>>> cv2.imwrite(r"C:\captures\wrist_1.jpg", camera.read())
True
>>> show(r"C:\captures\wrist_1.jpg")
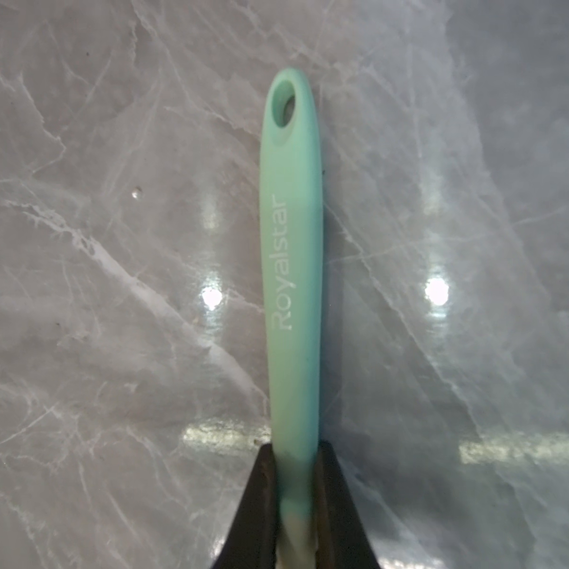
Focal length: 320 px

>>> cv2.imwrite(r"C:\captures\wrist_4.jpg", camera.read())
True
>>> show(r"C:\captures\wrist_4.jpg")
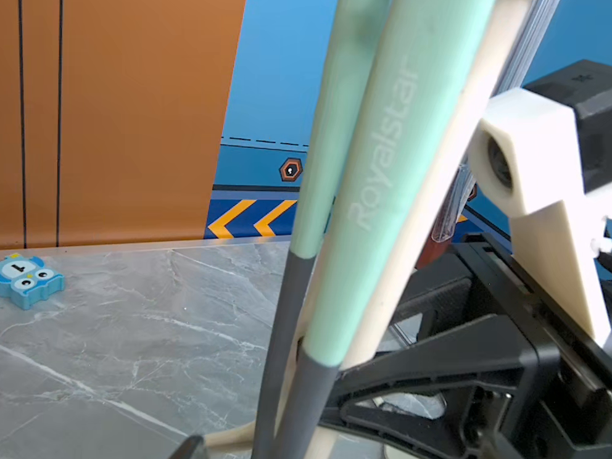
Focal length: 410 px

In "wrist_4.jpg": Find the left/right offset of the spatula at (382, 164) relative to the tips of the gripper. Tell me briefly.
0.7 cm right, approximately.
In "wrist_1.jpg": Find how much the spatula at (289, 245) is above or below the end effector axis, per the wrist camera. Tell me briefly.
5.7 cm up in the tool frame.
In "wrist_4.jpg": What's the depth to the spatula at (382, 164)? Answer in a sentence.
The camera is 8.7 cm from the spatula at (382, 164).
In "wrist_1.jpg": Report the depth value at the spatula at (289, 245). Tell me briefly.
8.6 cm or so.
